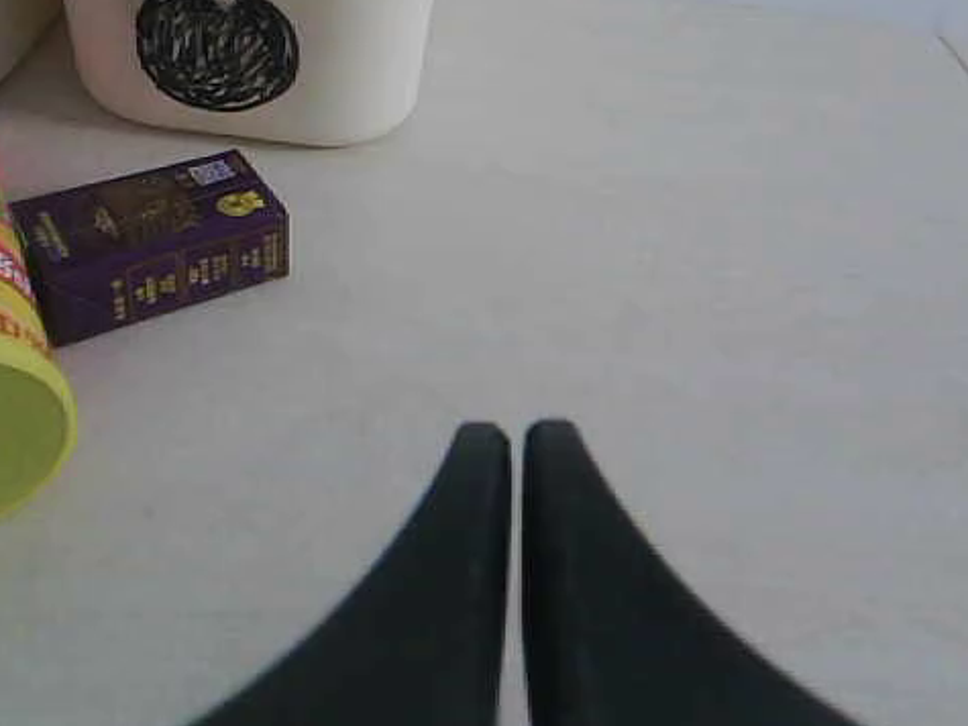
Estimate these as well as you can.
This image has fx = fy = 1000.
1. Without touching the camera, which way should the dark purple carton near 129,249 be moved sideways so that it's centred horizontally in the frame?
Right
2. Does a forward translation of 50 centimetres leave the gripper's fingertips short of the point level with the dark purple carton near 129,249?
No
